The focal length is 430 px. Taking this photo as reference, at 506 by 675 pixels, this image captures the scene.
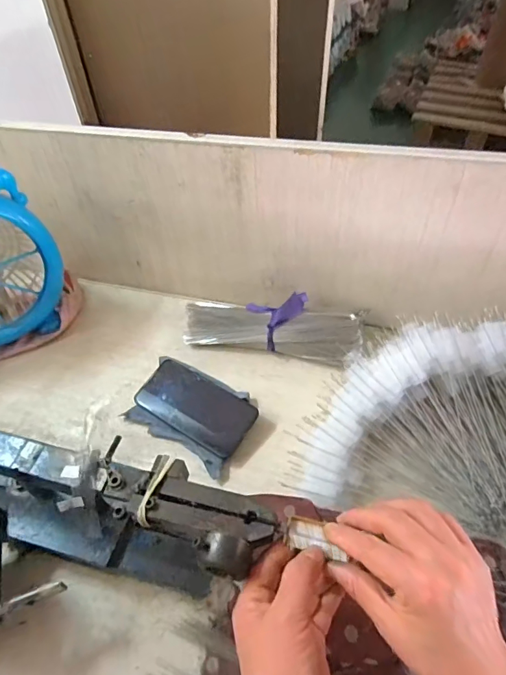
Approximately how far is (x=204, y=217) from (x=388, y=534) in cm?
47.0

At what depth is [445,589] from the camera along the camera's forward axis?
25.5 cm

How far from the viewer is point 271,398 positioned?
59.3 centimetres

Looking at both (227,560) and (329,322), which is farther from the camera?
(329,322)

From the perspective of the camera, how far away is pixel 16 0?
83.9 cm

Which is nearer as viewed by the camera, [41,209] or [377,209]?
[377,209]

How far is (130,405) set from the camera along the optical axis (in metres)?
0.596

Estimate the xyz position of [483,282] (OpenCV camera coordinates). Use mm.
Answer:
(299, -71, 556)

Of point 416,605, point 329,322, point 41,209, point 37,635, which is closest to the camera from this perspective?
point 416,605

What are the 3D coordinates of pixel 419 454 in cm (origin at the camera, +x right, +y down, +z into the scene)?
(19.3, 13.5, 49.7)

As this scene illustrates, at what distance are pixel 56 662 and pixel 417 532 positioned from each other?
369 mm

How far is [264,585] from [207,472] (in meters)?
0.212

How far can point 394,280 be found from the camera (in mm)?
598

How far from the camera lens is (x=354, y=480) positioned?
490mm

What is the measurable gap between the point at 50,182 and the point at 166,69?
2.883ft

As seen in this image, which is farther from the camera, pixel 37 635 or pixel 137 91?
pixel 137 91

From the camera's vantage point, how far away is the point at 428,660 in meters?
0.257

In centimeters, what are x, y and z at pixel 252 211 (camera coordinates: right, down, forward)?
(0.0, -17.0, 58.2)

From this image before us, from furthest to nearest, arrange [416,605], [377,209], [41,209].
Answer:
1. [41,209]
2. [377,209]
3. [416,605]

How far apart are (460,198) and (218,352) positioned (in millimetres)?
374

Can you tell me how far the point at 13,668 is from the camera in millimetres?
409

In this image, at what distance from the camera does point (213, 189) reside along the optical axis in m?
0.570

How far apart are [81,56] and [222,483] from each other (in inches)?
60.10
